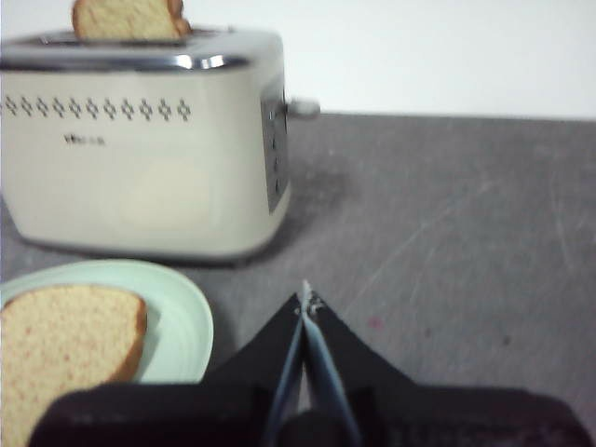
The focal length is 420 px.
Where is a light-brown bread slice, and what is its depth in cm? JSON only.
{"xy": [98, 19], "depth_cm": 36.3}
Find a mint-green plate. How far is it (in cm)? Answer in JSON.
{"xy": [179, 337], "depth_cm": 29.9}
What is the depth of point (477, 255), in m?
0.379
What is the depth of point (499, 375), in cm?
27.0
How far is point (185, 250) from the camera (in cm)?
35.5
